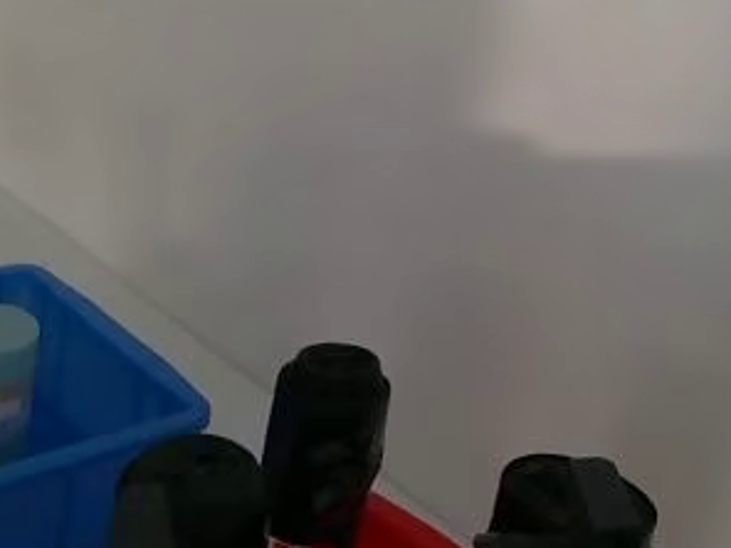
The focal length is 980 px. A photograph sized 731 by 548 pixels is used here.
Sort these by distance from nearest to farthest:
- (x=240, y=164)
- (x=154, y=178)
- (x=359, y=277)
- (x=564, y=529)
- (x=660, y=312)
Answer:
(x=564, y=529) < (x=660, y=312) < (x=359, y=277) < (x=240, y=164) < (x=154, y=178)

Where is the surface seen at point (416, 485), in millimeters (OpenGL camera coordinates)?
(28, -116, -548)

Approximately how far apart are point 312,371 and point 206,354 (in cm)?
32.7

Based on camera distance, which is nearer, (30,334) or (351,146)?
(30,334)

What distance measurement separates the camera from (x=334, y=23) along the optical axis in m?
0.531

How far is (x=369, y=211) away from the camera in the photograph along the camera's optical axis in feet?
1.763

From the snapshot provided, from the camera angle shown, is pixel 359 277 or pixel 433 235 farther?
pixel 359 277

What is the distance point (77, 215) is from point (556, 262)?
0.427 metres

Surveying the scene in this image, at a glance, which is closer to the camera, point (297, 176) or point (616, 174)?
point (616, 174)

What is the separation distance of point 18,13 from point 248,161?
296mm

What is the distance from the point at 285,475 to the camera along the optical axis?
0.343 meters

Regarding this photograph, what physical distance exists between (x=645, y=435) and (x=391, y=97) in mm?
212

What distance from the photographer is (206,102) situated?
61.8 centimetres

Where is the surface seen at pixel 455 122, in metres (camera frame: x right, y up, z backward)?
(0.045, 0.077, -0.487)

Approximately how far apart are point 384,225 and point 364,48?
0.319 ft

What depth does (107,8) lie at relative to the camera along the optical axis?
26.60 inches

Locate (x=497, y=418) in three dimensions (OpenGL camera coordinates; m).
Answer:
(0.067, -0.072, -0.501)

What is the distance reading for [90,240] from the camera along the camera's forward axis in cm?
74.4

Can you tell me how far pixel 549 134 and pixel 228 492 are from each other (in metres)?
0.255

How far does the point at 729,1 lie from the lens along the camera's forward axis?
38.4 cm

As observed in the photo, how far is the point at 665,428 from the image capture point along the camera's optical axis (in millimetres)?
438

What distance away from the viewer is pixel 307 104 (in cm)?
55.7

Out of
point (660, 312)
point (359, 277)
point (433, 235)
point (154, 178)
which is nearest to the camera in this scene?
point (660, 312)
